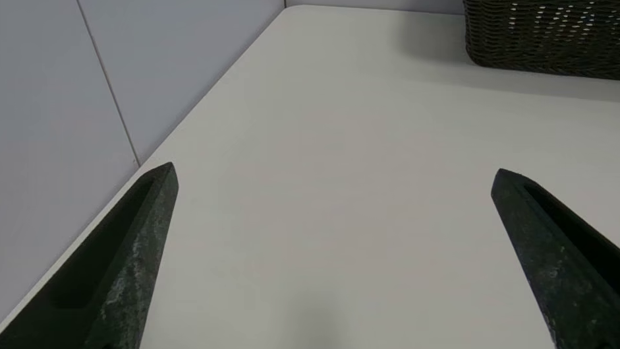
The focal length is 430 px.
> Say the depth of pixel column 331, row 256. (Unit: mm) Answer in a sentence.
Seen from the camera, pixel column 331, row 256 lies at a depth of 278 millimetres.
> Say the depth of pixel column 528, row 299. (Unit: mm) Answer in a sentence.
Seen from the camera, pixel column 528, row 299 lies at a depth of 248 millimetres.
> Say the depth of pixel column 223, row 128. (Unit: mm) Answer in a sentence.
Seen from the camera, pixel column 223, row 128 lies at a depth of 398 millimetres.
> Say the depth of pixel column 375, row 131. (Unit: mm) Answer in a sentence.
Seen from the camera, pixel column 375, row 131 lies at a depth of 388 millimetres.
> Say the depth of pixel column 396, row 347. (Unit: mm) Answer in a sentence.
Seen from the camera, pixel column 396, row 347 lies at a depth of 228 millimetres.
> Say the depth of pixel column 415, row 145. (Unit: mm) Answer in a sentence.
Seen from the camera, pixel column 415, row 145 lies at a depth of 368 millimetres.
